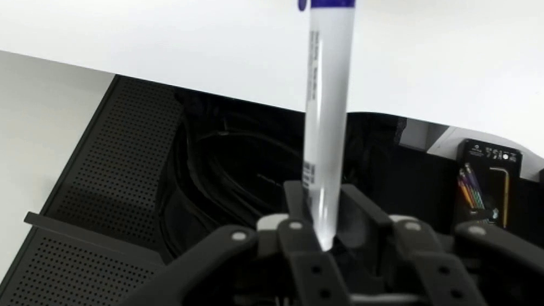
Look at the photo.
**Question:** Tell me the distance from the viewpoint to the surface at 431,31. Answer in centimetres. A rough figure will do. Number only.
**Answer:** 33

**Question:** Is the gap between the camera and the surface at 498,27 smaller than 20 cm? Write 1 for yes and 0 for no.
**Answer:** 0

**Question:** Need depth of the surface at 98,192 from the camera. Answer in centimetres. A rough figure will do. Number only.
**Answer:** 74

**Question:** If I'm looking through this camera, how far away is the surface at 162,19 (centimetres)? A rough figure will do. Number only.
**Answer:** 40

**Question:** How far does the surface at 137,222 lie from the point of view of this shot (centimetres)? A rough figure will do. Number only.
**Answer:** 72

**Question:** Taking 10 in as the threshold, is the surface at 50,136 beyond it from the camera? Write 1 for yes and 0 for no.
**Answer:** 1

